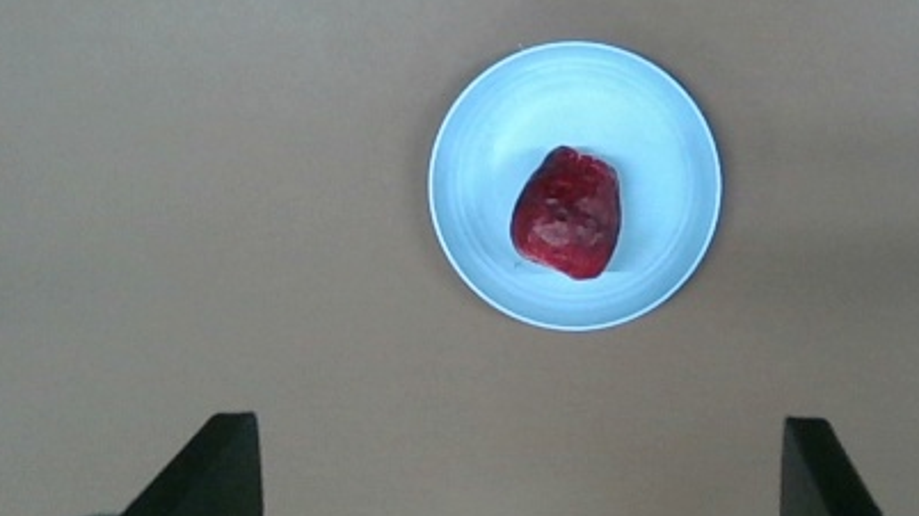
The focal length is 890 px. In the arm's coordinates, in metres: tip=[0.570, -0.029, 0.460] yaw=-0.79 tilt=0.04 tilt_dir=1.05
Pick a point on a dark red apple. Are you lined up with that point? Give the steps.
Dark red apple: at (565, 211)
Where the gripper would land: (567, 205)
Gap right in the picture ≈ -0.001 m
Gap up in the picture ≈ -0.004 m
Picture right, in the arm's axes = (cos(yaw), sin(yaw)) = (cos(-0.79), sin(-0.79)) = (0.704, -0.710)
Picture up, in the arm's axes = (-sin(yaw), cos(yaw)) = (0.710, 0.704)
Move = gap right * picture right + gap up * picture up = -0.001 * (0.704, -0.710) + (-0.004) * (0.710, 0.704) = (-0.004, -0.002) m
Goal = tip + move = (0.570, -0.029) + (-0.004, -0.002) = (0.566, -0.031) m
Distance to move = sqrt((-0.004)^2 + (-0.002)^2) = 0.004 m
Lined up (within 0.02 m)? 0.004 < 0.02, so yes
